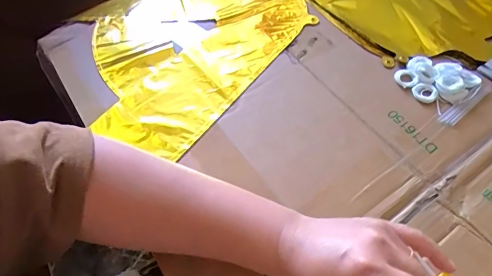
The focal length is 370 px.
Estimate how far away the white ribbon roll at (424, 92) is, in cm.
42.7
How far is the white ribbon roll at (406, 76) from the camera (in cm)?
44.1
